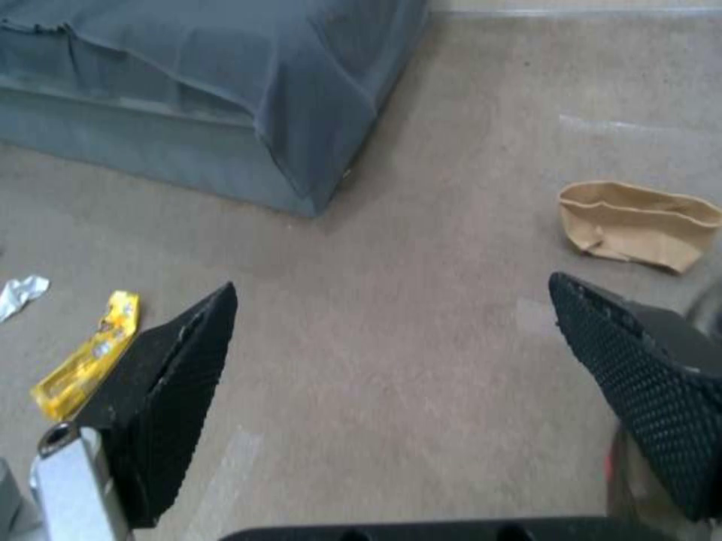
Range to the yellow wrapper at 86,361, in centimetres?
Somewhere near 61 cm.
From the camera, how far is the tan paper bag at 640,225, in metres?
Its depth is about 0.57 m.
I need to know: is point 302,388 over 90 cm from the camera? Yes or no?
No
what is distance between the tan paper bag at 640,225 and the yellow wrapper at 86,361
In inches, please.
It's about 35 in.
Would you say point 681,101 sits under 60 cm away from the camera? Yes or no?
No
